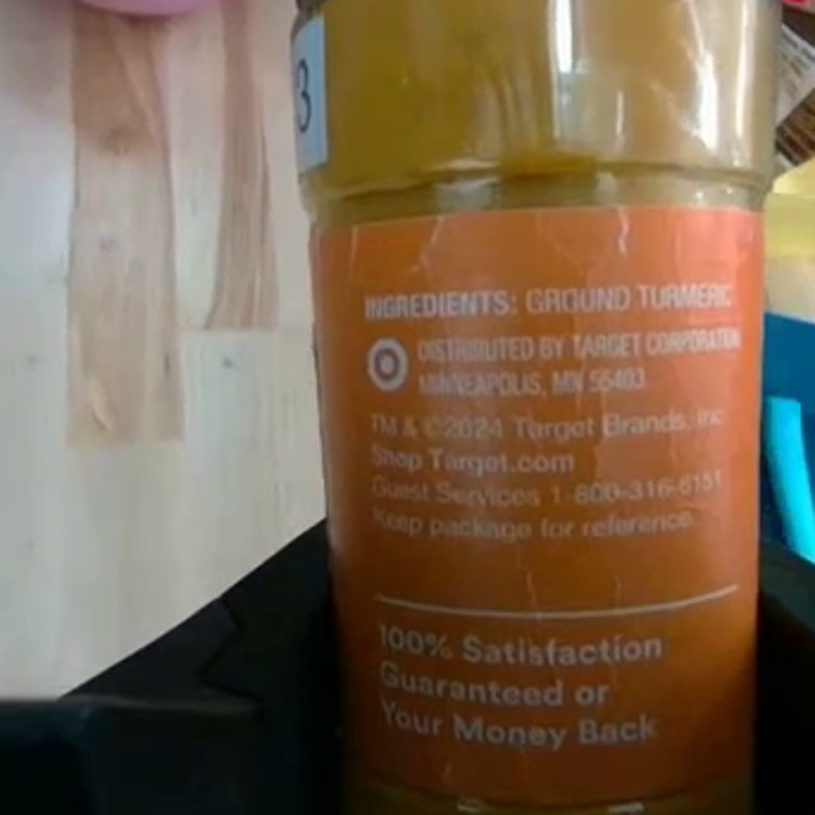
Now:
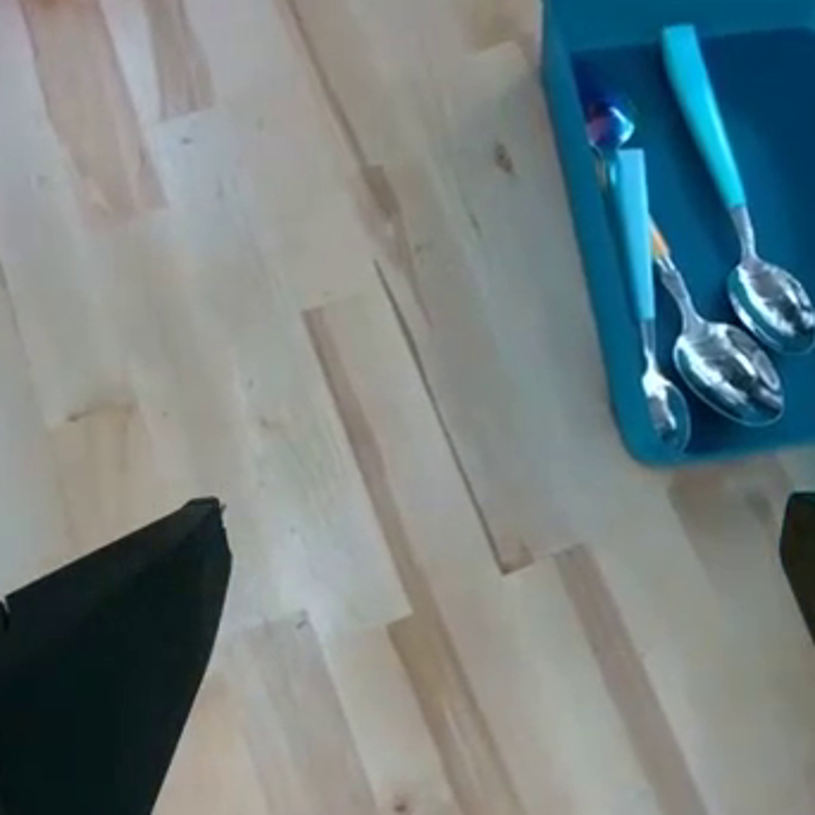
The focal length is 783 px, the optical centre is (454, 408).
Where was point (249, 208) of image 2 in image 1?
[283, 469]
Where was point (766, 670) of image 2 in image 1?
out of view
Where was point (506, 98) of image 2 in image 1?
hidden
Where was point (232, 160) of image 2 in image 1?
[277, 404]
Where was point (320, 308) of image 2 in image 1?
hidden
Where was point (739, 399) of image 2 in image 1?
out of view
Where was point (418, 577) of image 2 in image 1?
out of view
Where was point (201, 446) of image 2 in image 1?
hidden
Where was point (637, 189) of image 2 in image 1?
hidden
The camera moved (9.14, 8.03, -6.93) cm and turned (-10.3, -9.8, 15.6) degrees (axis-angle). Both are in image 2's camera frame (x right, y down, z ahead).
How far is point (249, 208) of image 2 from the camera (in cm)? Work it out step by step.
Match in image 1: (283, 469)
Lens distortion: small
Corrected for the turn = (283, 469) rotated by (10.3, 9.8, -15.6) degrees = (422, 354)
Parallax in x = 422 − 249 = 173 px
Pixels from centre = 422 − 454 = -32 px
Depth = (focal length × move right − pixels from centre × move ahead) / parallax = (783 × 9.14 − (-32) × (-6.93)) / 173 = (7156.62 − 221.76) / 173 = 6934.86 / 173 = 40.1 cm
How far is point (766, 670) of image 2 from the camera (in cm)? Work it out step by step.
Match in image 1: out of view, so can't triangulate
Depth by eye ≈ 35.1 cm
